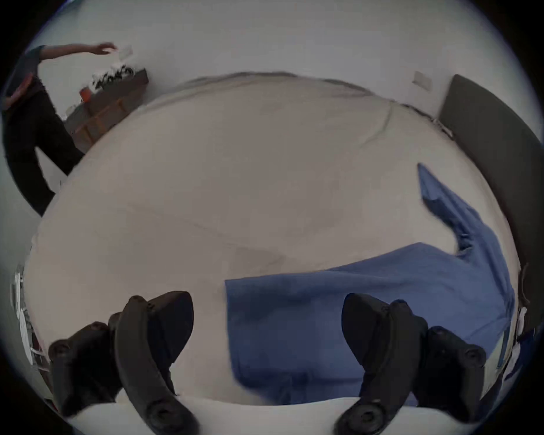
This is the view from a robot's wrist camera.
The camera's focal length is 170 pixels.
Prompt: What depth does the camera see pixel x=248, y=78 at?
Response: About 26.7 inches

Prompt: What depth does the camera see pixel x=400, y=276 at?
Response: About 5.7 inches

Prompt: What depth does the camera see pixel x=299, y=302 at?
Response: About 5.3 inches

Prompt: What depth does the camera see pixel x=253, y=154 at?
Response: About 10.0 inches

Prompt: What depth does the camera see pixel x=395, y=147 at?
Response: About 12.0 inches

